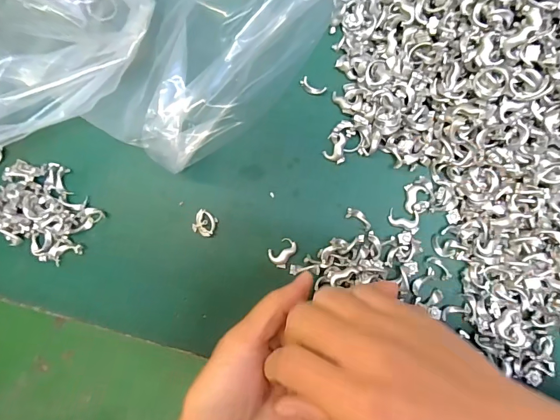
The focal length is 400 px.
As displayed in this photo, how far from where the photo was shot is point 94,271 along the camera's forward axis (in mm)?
279

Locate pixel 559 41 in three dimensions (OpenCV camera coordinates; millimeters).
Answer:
(159, -96, 222)

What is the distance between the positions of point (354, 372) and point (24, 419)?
41.34 inches

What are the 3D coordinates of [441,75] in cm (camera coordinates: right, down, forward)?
(10.3, -8.6, 25.0)

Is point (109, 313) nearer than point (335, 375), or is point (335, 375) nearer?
point (335, 375)

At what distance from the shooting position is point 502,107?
0.797 feet

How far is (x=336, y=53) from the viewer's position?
0.930 ft

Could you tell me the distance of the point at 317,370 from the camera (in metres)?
0.170

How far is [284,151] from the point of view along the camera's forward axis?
283 mm

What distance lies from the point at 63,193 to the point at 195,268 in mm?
108

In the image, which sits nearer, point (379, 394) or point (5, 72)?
point (379, 394)

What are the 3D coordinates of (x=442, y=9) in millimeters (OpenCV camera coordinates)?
(103, -127, 247)

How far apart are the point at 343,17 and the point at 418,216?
151 millimetres

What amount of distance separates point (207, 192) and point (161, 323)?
95 mm

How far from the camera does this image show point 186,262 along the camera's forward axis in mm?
277

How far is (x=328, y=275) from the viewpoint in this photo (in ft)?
0.881

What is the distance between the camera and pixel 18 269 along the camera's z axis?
27.8cm

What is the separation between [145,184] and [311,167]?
11.9 centimetres

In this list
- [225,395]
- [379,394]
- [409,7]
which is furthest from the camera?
[409,7]

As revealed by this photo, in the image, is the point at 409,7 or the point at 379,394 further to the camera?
the point at 409,7

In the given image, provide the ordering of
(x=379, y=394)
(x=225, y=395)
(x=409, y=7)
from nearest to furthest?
1. (x=379, y=394)
2. (x=225, y=395)
3. (x=409, y=7)

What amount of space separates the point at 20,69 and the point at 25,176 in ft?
0.241

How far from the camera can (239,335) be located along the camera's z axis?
0.204 metres
